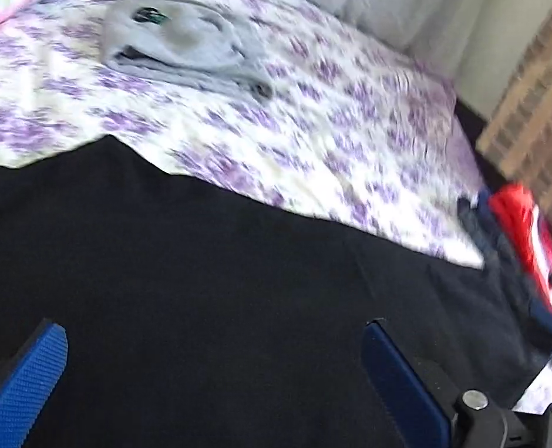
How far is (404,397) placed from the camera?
85mm

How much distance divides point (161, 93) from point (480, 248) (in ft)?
1.569

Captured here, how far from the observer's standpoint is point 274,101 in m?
0.525

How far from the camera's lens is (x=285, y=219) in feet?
0.844

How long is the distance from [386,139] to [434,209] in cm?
23.5

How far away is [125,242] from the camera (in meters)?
0.173

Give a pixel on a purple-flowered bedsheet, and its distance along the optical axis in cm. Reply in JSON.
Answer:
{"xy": [100, 102], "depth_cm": 28.7}

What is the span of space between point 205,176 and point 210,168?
0.053ft

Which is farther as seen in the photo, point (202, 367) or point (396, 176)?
point (396, 176)

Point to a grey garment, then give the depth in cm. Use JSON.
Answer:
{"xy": [182, 37], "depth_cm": 41.4}

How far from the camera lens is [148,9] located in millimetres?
423

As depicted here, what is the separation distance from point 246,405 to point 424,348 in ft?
0.505

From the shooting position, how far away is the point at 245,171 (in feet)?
1.004

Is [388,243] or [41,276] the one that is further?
[388,243]

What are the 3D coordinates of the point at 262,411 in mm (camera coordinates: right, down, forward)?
(-3, 84, 147)

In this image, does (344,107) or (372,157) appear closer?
(372,157)

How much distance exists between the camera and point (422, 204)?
19.48 inches

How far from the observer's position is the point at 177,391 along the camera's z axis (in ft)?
0.444

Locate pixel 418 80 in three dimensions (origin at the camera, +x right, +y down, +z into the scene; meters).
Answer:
(0.371, -0.353, 0.813)
